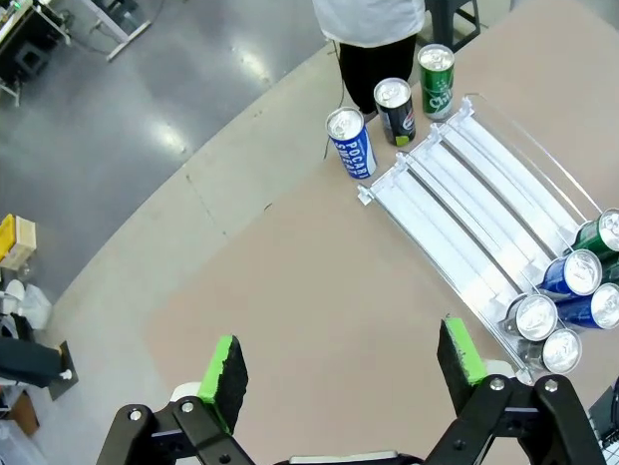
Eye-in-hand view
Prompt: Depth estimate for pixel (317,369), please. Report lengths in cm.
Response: 51.9 centimeters

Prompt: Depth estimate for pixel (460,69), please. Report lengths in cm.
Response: 57.8 centimeters

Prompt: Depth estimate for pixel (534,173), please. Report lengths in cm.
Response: 49.4 centimeters

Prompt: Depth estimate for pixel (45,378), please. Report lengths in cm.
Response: 156.9 centimeters

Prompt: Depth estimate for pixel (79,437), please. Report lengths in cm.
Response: 161.0 centimeters

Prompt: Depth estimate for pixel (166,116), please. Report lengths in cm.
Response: 201.3 centimeters

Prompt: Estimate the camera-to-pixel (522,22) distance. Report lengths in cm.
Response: 56.5 centimeters

